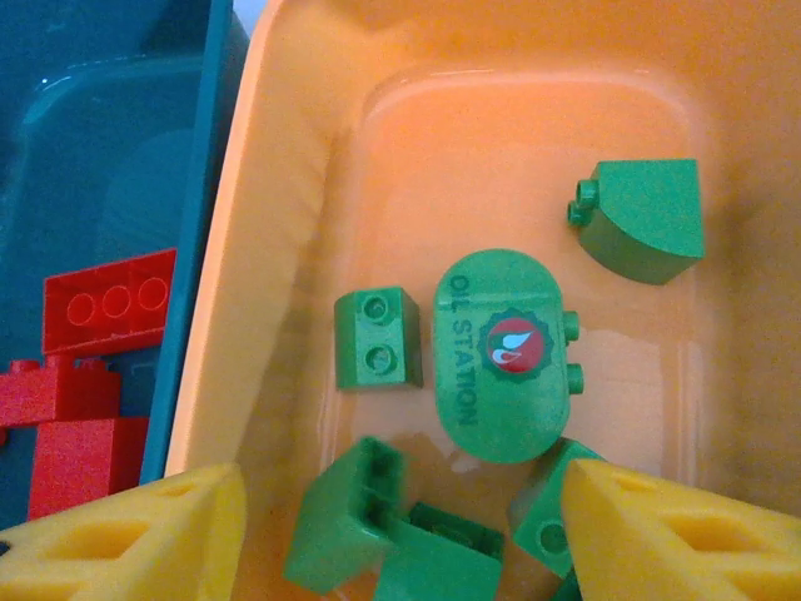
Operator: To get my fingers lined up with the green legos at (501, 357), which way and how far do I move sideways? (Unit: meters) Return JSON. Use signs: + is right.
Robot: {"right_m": 0.029}
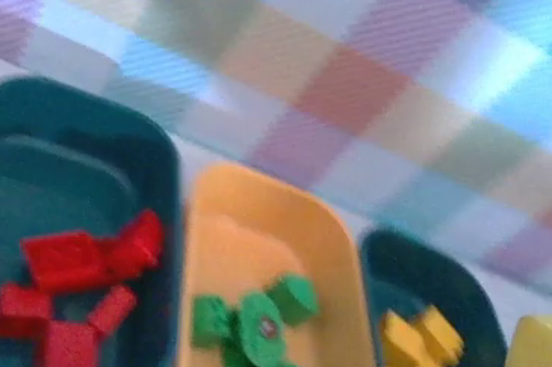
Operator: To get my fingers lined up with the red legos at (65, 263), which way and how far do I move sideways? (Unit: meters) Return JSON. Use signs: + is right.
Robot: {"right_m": -0.096}
